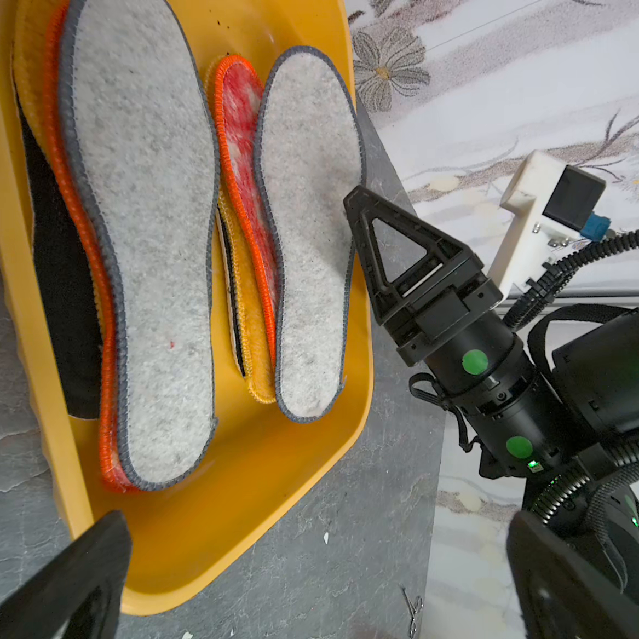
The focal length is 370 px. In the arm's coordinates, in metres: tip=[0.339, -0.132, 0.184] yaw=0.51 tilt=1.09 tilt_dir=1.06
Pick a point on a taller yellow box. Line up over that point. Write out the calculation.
Taller yellow box: at (194, 523)
Spot straight below the gripper: (35, 435)
Offset right in the picture ≈ 0.063 m
Offset up in the picture ≈ -0.057 m
Picture right, in the arm's axes = (cos(yaw), sin(yaw)) = (cos(0.51), sin(0.51)) = (0.873, 0.488)
Picture up, in the arm's axes = (-sin(yaw), cos(yaw)) = (-0.488, 0.873)
Move = offset right · picture right + offset up · picture up = 0.063 · (0.873, 0.488) + (-0.057) · (-0.488, 0.873) = (0.083, -0.019) m
New position = tip + move = (0.339, -0.132) + (0.083, -0.019) = (0.422, -0.151) m
Distance to move = √(0.083² + (-0.019)²) = 0.085 m
Lined up before the move (within 0.02 m)? 0.085 ≥ 0.02, so no
